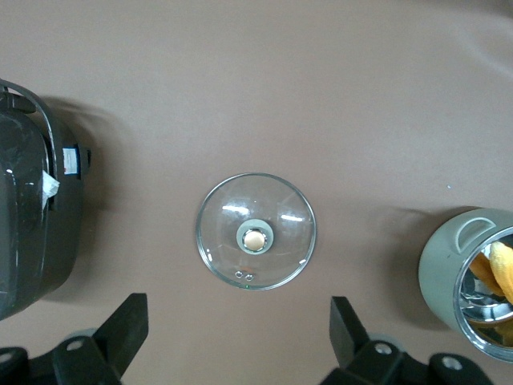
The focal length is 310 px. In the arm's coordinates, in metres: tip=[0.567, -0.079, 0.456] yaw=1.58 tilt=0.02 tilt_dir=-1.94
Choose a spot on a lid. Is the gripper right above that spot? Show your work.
Lid: at (256, 231)
Going straight down, the gripper lands at: (258, 208)
Error right in the picture: about -0.002 m
Error up in the picture: about -0.036 m
Picture right, in the arm's axes = (cos(yaw), sin(yaw)) = (cos(1.58), sin(1.58)) = (-0.009, 1.000)
Picture up, in the arm's axes = (-sin(yaw), cos(yaw)) = (-1.000, -0.009)
Move = error right * picture right + error up * picture up = -0.002 * (-0.009, 1.000) + (-0.036) * (-1.000, -0.009) = (0.036, -0.002) m
New position = tip + move = (0.567, -0.079) + (0.036, -0.002) = (0.603, -0.081) m
Length of the move = sqrt(0.036^2 + (-0.002)^2) = 0.036 m
Lined up (within 0.02 m)? 0.036 >= 0.02, so no
